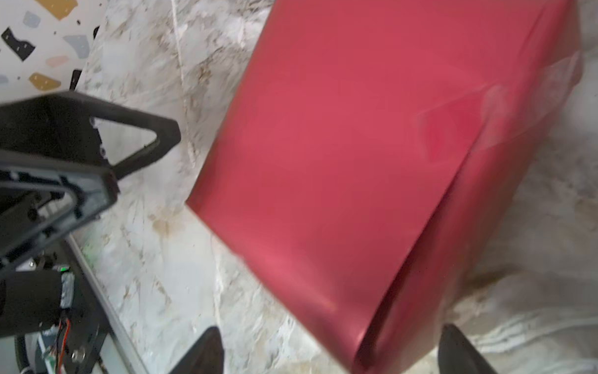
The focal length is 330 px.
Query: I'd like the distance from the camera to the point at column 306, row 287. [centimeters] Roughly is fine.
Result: 13 centimeters
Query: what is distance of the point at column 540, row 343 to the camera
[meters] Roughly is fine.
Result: 0.14 meters
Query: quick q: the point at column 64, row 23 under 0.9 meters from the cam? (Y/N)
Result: Y
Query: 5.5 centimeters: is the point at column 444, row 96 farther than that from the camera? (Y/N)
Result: Y
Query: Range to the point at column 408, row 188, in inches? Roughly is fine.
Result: 4 inches
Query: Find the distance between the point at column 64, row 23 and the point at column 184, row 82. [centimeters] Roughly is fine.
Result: 38 centimeters
